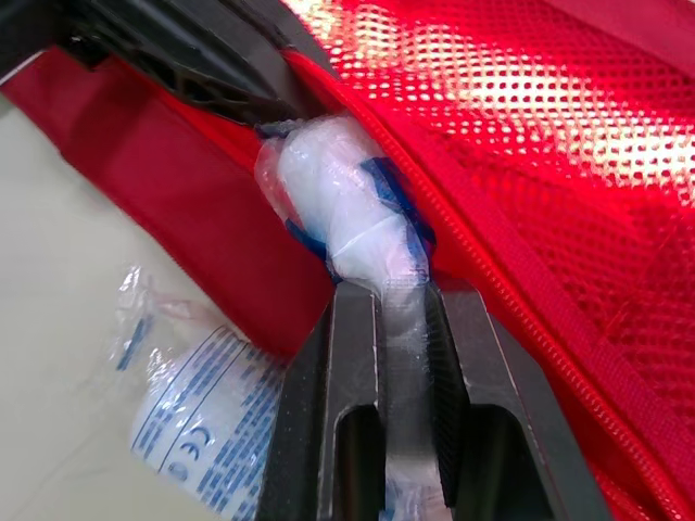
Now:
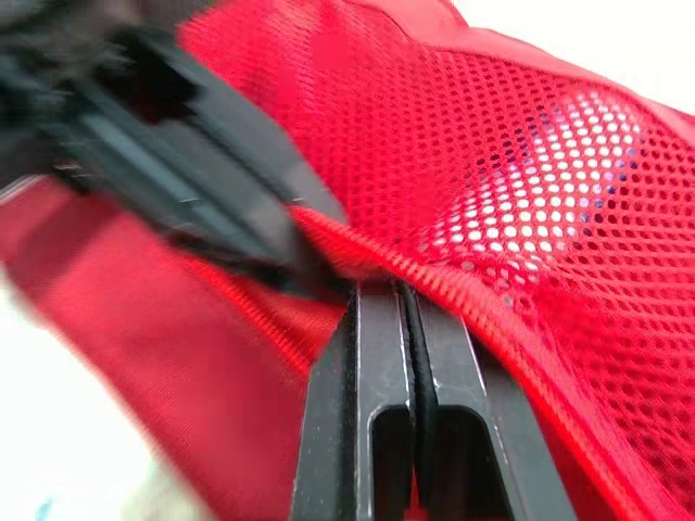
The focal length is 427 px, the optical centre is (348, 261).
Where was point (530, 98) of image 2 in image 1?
out of view
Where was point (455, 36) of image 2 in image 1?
out of view
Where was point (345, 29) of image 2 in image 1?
out of view
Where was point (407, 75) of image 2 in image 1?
out of view
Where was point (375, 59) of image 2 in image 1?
out of view
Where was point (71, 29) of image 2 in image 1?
out of view
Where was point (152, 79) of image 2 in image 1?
out of view
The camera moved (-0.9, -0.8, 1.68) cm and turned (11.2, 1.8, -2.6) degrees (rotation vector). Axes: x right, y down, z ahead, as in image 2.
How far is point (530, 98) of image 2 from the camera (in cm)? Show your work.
Same point in image 1: out of view, so can't triangulate
Depth by eye ≈ 12.3 cm
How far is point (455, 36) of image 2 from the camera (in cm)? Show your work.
Same point in image 1: out of view, so can't triangulate
Depth by eye ≈ 14.1 cm
